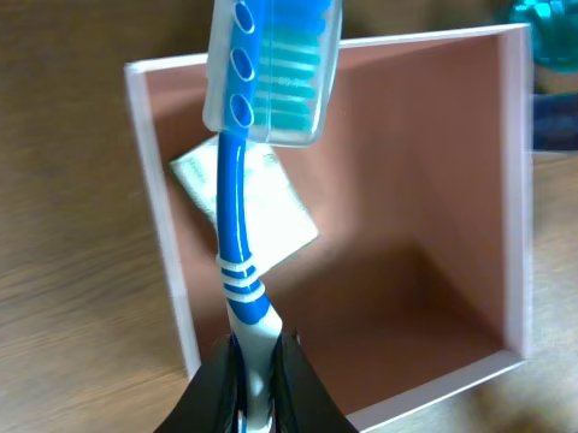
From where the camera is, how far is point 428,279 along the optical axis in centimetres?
31.0

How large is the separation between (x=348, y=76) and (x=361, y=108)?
0.079ft

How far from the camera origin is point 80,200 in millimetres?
218

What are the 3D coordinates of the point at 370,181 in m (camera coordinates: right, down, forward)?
(0.059, -0.026, 0.290)

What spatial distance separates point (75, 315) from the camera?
0.742ft

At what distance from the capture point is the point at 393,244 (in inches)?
12.09

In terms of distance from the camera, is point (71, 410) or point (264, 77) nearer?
point (264, 77)

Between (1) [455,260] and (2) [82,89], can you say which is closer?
(2) [82,89]

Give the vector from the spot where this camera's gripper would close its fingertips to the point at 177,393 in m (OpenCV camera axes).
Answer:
(-0.068, 0.087, 0.165)

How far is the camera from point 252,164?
0.224 metres

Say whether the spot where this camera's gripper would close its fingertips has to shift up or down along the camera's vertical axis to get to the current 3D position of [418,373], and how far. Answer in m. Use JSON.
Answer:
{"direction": "down", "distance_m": 0.062}

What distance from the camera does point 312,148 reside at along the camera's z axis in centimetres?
26.9

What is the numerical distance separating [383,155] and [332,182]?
0.045 m

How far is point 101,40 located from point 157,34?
3.1 cm

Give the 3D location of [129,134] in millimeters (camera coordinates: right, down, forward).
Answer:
(-94, -49, 223)

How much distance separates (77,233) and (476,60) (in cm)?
24.6

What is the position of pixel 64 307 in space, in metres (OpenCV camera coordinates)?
(-0.134, 0.054, 0.223)

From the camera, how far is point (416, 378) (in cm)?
24.0

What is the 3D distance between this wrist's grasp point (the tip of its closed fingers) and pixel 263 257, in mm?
141

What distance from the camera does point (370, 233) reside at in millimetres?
298

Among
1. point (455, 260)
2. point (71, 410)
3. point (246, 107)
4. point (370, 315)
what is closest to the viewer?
point (246, 107)

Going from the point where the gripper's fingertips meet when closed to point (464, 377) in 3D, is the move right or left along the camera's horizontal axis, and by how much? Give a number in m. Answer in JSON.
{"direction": "right", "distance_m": 0.110}

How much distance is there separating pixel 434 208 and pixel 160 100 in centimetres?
20.0

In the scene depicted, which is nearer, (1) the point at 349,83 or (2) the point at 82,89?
(2) the point at 82,89

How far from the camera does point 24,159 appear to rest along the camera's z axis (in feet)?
0.669

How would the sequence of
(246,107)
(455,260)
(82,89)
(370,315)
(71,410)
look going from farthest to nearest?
(370,315) → (455,260) → (71,410) → (82,89) → (246,107)

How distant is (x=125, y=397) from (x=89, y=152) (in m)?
0.159
